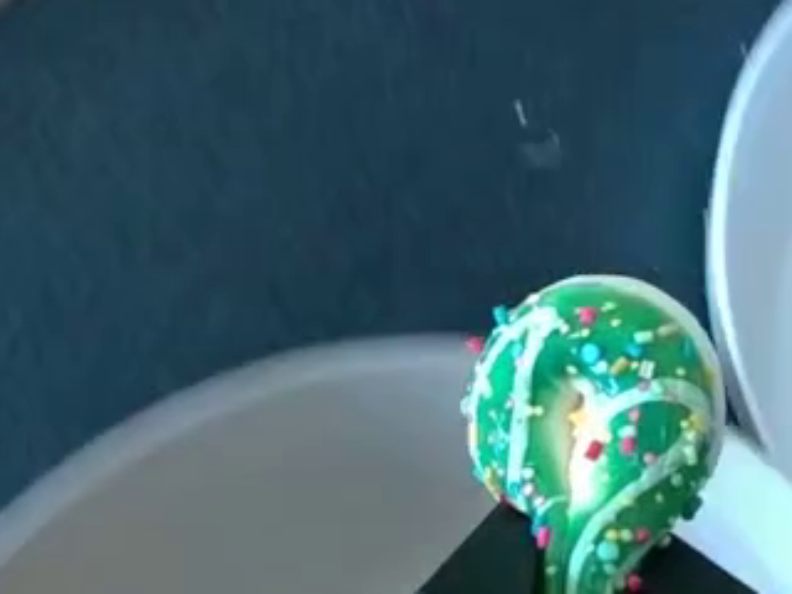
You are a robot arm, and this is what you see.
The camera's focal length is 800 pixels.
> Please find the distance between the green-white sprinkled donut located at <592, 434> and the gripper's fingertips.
3.0 cm.
